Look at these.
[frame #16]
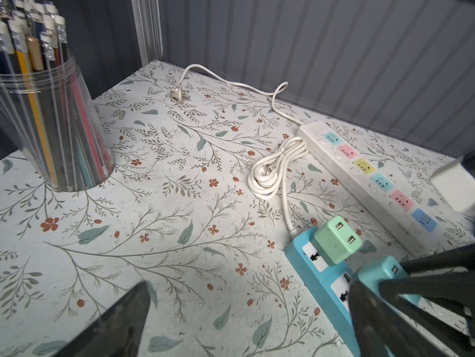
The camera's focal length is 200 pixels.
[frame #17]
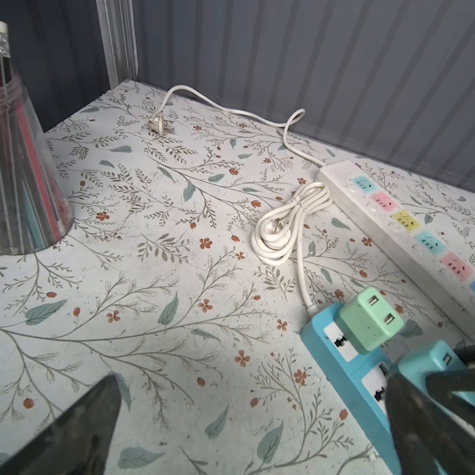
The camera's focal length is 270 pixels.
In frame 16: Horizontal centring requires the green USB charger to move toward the left.
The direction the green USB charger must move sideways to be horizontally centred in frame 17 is left.
